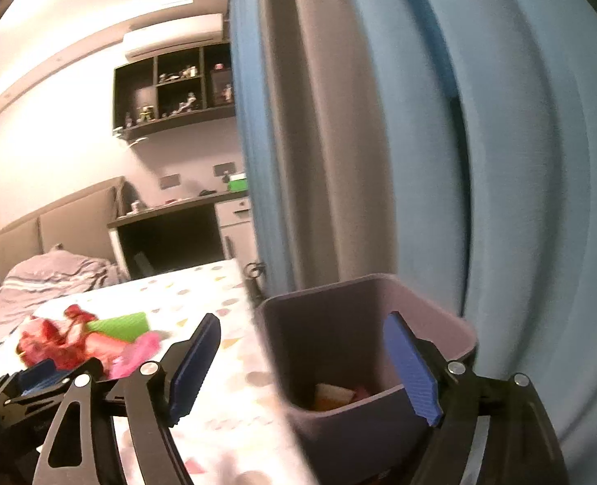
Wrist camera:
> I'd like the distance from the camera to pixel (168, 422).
5.2 cm
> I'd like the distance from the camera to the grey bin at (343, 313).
38.1 cm
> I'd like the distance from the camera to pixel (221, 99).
154.2 cm
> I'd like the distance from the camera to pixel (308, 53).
33.1 cm
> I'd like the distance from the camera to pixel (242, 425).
18.9 cm
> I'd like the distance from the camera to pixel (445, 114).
19.8 cm
